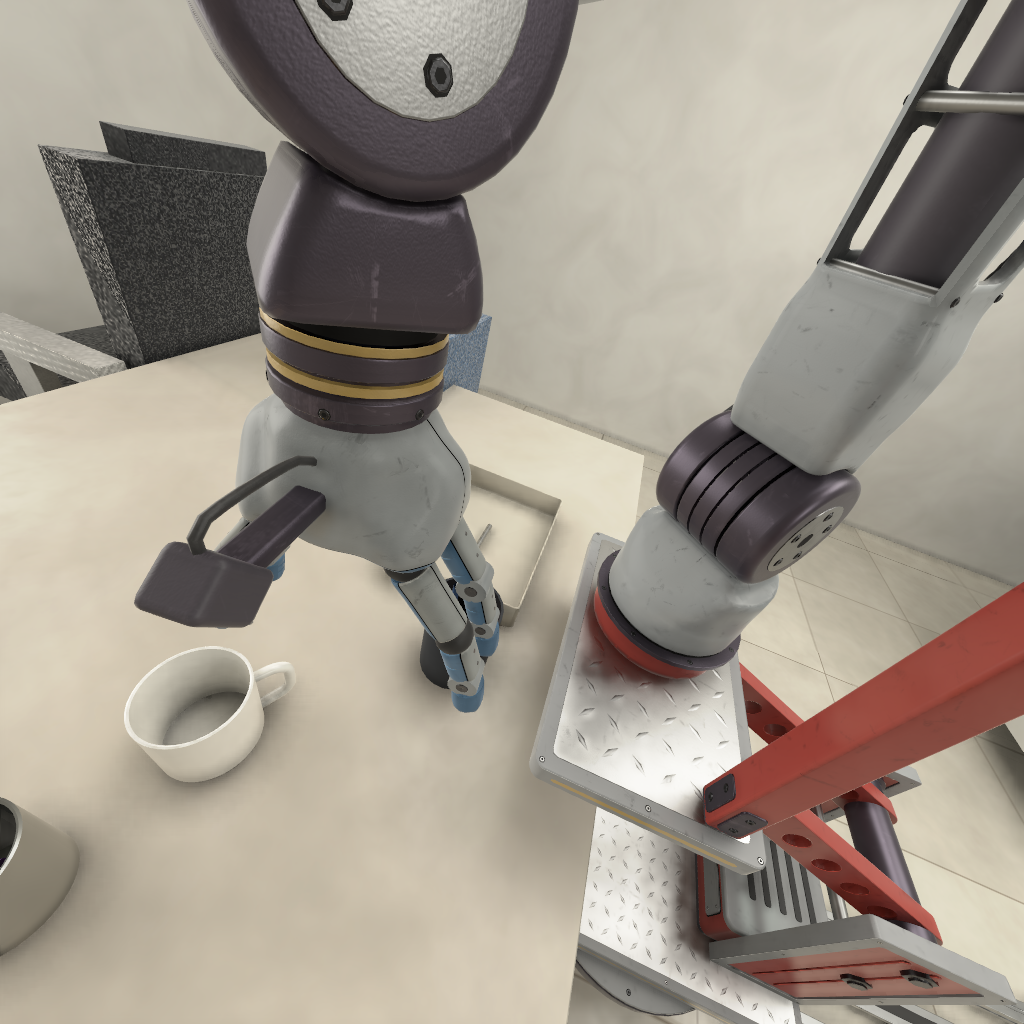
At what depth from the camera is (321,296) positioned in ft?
0.331

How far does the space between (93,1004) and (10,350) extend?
1.298 meters

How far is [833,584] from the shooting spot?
2245 mm

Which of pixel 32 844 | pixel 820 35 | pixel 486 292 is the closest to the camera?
pixel 32 844

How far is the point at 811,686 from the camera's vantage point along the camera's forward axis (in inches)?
65.81

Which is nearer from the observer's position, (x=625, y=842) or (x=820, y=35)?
(x=625, y=842)

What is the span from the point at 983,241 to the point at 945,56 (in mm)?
99

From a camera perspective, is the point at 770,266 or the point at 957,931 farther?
the point at 770,266

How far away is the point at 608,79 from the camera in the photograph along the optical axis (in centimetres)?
198.7

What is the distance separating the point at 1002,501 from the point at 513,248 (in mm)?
3290

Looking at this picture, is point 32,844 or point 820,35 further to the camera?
point 820,35

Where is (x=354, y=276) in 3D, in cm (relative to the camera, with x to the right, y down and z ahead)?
(-3.9, -5.8, 10.1)

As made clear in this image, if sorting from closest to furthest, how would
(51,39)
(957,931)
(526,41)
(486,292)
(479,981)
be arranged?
(526,41) < (479,981) < (957,931) < (51,39) < (486,292)

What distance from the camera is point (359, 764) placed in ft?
1.467

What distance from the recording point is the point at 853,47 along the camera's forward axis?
1715mm

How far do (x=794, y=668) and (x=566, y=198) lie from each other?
2618 millimetres

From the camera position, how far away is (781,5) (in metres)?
1.712

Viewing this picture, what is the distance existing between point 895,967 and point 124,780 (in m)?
0.953

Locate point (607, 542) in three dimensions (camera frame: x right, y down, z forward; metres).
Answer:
(0.142, 0.045, 0.614)

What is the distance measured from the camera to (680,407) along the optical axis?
2.721m

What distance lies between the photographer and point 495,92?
87 mm

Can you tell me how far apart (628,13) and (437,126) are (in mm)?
2843

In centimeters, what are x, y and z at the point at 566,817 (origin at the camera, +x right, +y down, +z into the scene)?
(6.0, 33.7, 45.5)
